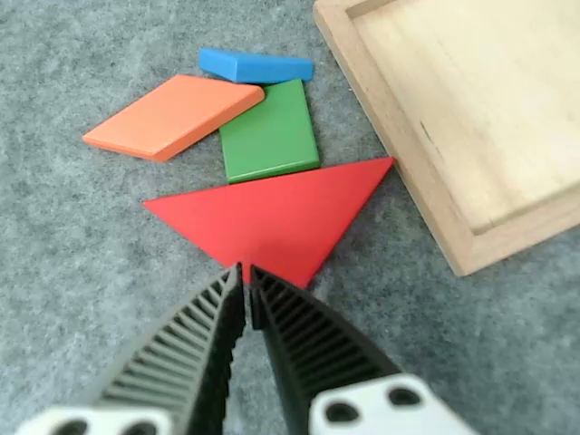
> How far apart are the red triangle located at column 281, row 213 and the spot at pixel column 539, row 339 in real space, point to point? Give it in cm.
10 centimetres
> What's the range from the camera to the red triangle located at column 281, row 213? Give it in cm.
15 centimetres
> What's the depth of the green square located at column 270, row 132 in this frame? Give it in cm.
16 centimetres
